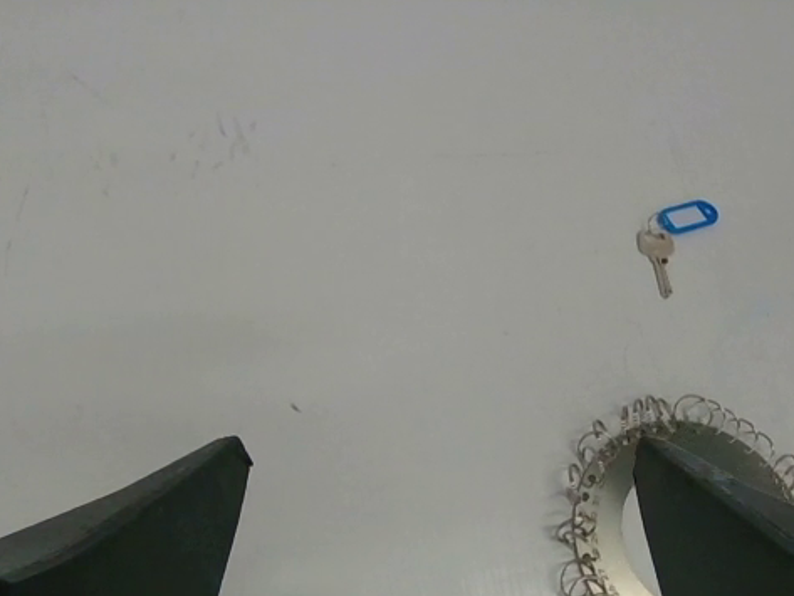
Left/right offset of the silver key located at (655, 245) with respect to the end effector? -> 5.7 inches to the right
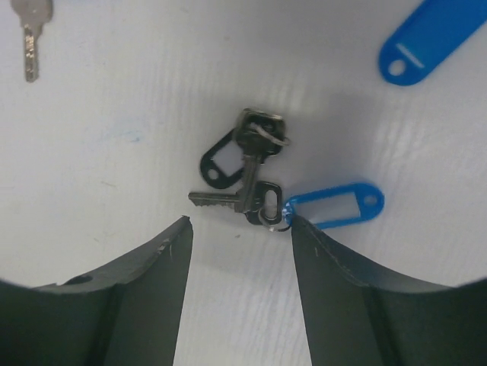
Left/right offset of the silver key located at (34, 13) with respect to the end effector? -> 4.3 inches to the left
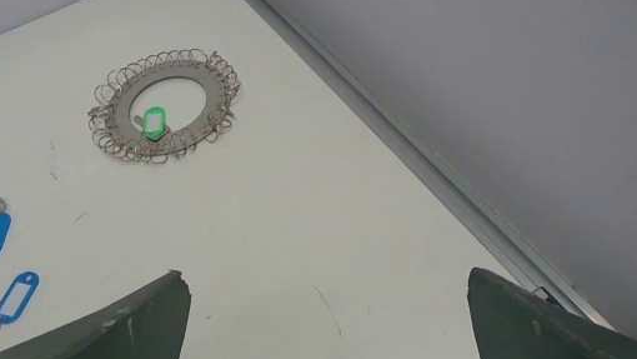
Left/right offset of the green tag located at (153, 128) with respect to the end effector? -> 7.2 inches to the left
